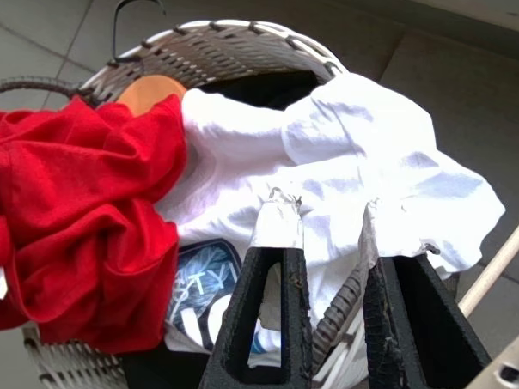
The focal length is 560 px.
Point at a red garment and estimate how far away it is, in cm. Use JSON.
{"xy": [39, 210], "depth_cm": 38.8}
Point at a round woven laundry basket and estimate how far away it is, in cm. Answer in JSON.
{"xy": [207, 51], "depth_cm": 46.9}
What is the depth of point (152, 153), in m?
0.402
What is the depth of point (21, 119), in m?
0.422
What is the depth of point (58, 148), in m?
0.394
